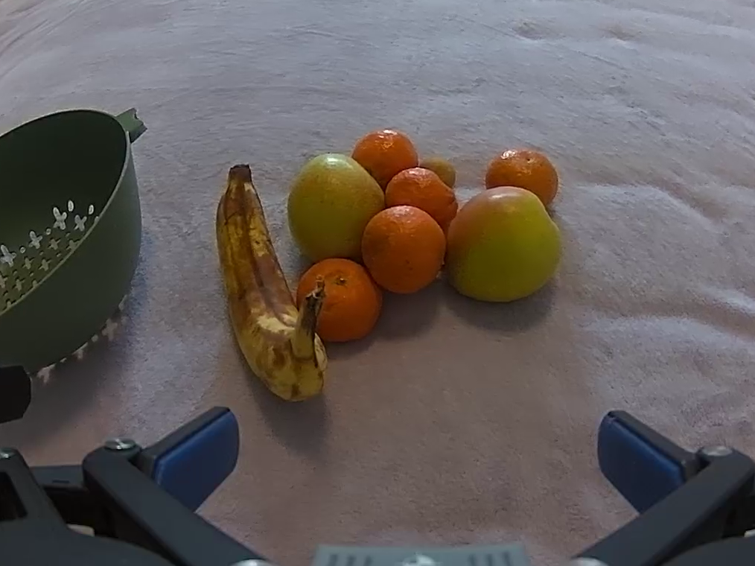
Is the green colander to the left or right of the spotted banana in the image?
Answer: left
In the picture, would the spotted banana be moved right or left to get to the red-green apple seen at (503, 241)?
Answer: right
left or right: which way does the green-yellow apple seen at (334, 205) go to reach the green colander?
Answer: left
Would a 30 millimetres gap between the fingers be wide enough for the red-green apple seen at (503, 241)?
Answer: No
